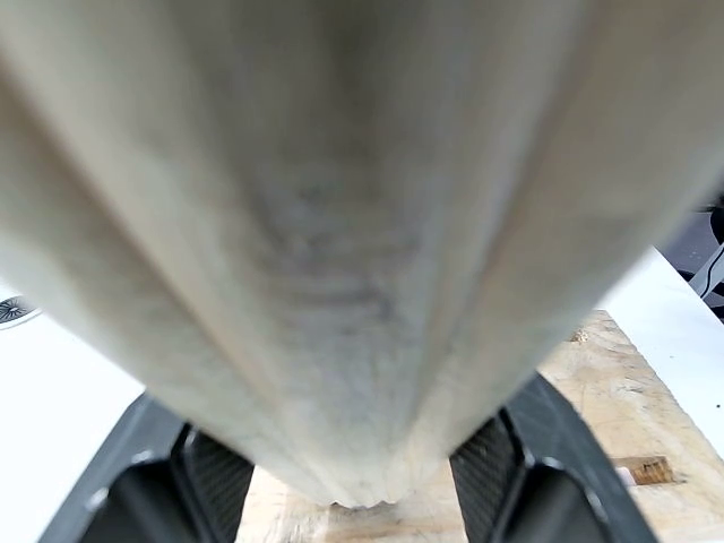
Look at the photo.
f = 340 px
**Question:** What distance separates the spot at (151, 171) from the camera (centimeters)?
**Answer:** 3.4 cm.

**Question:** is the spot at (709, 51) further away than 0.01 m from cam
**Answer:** Yes.

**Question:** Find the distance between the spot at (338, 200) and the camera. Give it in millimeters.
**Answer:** 34 mm.

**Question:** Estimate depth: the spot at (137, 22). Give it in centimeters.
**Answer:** 2.6 cm.

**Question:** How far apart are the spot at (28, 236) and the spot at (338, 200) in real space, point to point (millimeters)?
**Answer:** 30 mm.

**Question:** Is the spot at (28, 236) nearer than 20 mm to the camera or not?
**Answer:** No.

